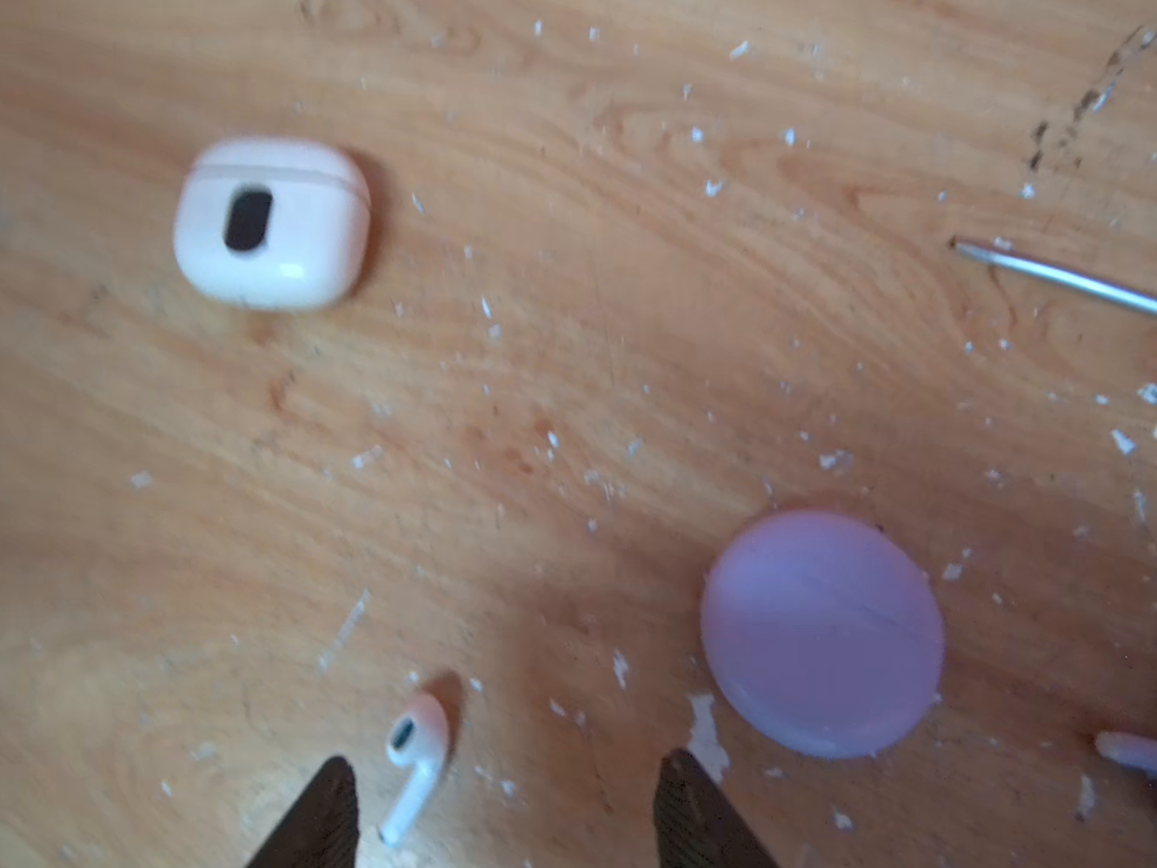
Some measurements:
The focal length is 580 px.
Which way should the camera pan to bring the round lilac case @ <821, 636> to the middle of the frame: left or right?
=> Right
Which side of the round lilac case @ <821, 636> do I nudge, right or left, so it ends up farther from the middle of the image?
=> Left
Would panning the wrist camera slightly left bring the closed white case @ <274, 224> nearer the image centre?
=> Yes
